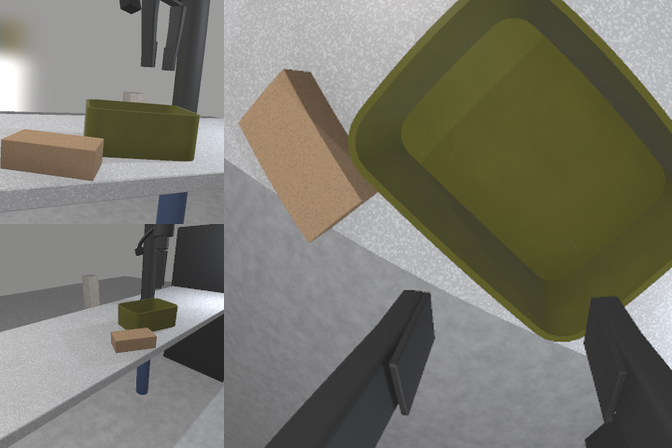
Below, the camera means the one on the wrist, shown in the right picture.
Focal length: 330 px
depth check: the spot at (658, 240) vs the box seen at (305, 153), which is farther box seen at (305, 153)
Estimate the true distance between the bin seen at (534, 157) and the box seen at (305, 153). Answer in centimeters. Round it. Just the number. 19
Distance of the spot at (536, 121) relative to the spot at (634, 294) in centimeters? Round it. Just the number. 15
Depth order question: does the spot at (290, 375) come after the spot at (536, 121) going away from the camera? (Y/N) Y.
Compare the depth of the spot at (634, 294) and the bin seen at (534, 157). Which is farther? bin seen at (534, 157)
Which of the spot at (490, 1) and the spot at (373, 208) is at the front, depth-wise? spot at (490, 1)
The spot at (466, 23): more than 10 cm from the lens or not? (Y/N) Y.
